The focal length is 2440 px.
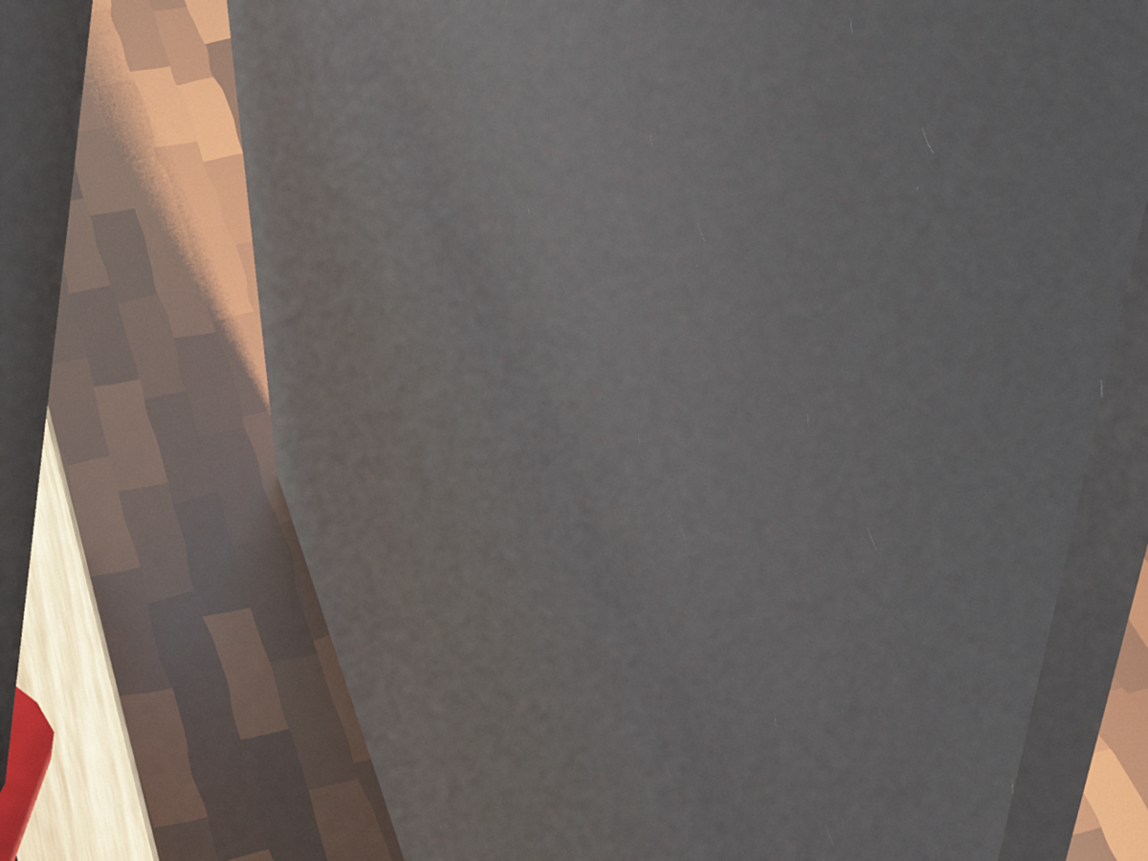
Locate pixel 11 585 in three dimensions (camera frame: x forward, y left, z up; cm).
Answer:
(56.9, 13.2, -3.6)

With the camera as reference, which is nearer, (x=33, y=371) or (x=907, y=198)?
(x=33, y=371)

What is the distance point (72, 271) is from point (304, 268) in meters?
0.66

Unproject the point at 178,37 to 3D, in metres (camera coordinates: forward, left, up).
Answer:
(2.440, 0.396, 0.393)

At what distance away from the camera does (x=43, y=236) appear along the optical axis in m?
0.49

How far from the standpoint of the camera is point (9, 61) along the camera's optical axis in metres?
0.45

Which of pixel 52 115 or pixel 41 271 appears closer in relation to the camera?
pixel 52 115

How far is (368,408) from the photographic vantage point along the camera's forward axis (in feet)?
4.74

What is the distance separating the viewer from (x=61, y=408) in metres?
2.06

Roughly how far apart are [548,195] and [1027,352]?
404 millimetres

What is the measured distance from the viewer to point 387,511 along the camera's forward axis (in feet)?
4.78

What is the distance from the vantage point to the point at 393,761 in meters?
1.68

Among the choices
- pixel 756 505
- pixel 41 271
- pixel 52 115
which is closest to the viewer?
pixel 52 115

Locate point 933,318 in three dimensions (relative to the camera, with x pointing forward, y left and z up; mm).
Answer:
(568, -84, 26)

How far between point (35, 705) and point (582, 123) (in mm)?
291

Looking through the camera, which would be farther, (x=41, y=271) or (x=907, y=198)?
(x=907, y=198)

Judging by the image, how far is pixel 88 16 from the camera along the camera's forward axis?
0.46 metres

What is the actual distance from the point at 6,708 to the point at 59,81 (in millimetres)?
207

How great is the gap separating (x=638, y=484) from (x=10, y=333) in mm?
392

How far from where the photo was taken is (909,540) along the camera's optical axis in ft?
2.02

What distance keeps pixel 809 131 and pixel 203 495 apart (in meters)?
1.42

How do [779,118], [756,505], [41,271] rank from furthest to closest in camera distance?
1. [756,505]
2. [779,118]
3. [41,271]

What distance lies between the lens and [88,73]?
2396 mm
